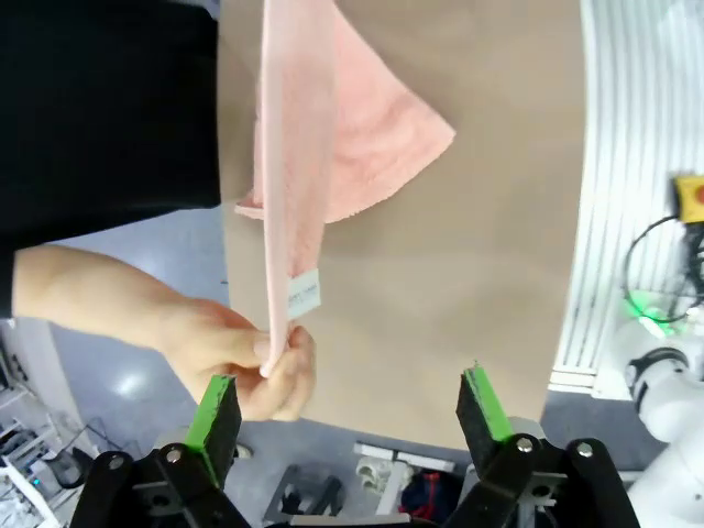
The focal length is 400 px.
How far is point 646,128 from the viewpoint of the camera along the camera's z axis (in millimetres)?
539

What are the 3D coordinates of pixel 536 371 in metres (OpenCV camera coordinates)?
(0.306, 0.166, 0.595)

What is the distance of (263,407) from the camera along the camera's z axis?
0.244 m

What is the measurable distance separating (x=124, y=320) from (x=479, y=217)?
47.6 centimetres

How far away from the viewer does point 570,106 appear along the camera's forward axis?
1.533 feet

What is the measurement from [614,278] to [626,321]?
91 millimetres

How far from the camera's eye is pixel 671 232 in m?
0.570

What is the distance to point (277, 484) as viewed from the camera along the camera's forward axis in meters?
2.220

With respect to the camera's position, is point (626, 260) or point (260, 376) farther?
point (626, 260)

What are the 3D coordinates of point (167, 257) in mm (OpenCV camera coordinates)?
(-965, -66, 1957)

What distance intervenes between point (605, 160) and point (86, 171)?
0.818 metres

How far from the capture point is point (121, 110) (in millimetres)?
469

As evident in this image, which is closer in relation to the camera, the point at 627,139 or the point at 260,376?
the point at 260,376

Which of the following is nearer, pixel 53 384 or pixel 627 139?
pixel 627 139

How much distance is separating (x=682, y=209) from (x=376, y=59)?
57.4 centimetres

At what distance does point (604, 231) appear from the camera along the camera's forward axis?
0.619 metres

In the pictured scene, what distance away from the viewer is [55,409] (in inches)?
118.54

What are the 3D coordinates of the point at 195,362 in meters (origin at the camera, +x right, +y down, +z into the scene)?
(-0.110, 0.065, 0.264)

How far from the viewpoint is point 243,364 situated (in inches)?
9.89

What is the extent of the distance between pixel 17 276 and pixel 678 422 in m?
0.890

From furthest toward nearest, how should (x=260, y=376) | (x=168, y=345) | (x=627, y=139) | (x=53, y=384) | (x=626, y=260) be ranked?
1. (x=53, y=384)
2. (x=626, y=260)
3. (x=627, y=139)
4. (x=168, y=345)
5. (x=260, y=376)

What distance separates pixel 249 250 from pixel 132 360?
2.107 meters

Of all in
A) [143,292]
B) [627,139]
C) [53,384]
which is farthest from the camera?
[53,384]
